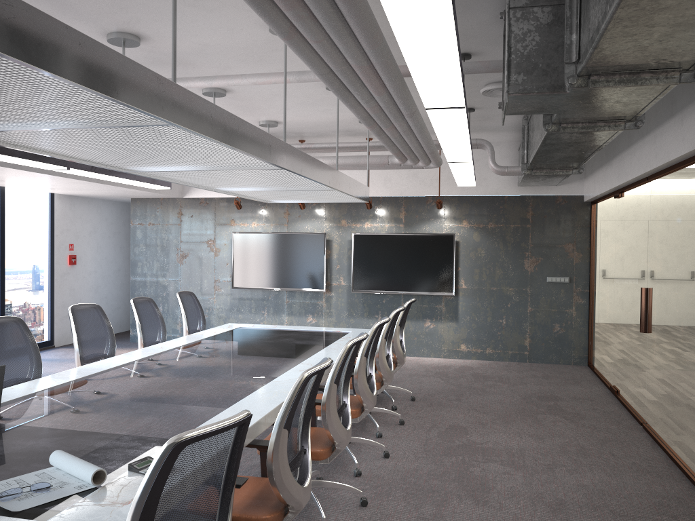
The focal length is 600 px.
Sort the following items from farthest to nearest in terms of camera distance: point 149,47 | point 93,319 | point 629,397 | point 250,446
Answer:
1. point 629,397
2. point 93,319
3. point 149,47
4. point 250,446

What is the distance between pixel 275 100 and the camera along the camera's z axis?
673 centimetres

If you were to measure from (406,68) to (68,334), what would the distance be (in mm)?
8089

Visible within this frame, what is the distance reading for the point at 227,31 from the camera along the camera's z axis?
15.0ft

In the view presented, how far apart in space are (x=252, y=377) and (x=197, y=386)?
17.6 inches

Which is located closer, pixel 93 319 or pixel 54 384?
pixel 54 384

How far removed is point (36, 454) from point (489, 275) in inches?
293

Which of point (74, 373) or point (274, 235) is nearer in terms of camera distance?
point (74, 373)

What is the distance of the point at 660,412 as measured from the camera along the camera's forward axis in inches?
212

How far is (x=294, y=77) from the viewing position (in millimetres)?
5068

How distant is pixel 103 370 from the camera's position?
464 centimetres

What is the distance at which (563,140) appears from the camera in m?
5.23

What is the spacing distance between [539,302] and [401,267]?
215 cm

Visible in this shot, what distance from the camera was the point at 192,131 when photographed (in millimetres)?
3045

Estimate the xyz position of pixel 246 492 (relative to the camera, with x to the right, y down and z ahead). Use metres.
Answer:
(-0.52, 1.19, 3.10)

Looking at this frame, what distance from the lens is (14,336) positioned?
454cm

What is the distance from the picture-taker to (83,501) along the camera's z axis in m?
2.26

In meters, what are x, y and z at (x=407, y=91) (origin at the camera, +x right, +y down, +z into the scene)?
(0.43, -1.22, 4.32)

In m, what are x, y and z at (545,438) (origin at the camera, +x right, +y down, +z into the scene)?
(1.80, 1.62, 5.48)

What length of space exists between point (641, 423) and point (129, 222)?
9.80m

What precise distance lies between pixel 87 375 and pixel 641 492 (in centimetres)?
409

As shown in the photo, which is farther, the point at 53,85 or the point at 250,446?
the point at 250,446

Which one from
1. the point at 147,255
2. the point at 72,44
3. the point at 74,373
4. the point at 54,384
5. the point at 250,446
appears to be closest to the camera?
the point at 72,44
